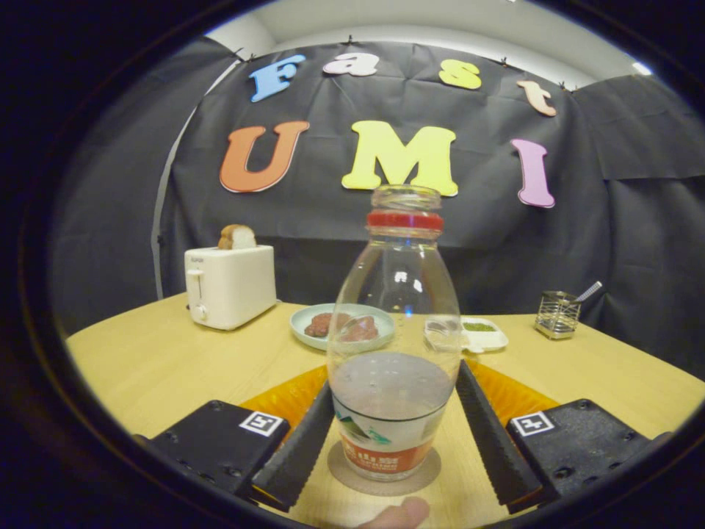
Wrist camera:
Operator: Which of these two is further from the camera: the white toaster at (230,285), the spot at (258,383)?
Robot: The white toaster at (230,285).
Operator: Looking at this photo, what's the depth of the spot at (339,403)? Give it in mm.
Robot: Roughly 99 millimetres.
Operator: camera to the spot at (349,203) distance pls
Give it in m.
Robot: Roughly 0.655 metres.
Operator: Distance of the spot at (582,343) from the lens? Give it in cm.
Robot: Roughly 30.4 centimetres.
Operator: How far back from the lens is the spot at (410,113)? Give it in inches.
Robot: Roughly 25.7 inches.
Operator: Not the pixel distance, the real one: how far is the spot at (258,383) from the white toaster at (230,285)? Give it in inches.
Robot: Roughly 8.6 inches.
